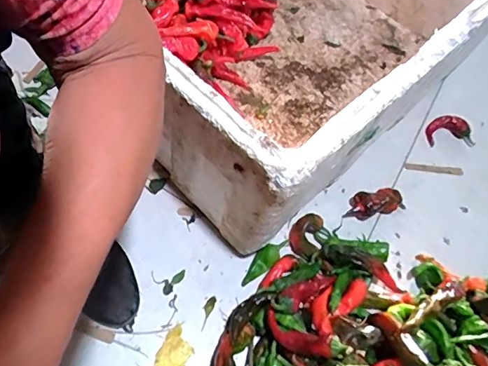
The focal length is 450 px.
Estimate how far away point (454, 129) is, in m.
0.763
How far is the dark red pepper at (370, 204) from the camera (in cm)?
68.6
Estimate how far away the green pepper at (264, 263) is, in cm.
63.6
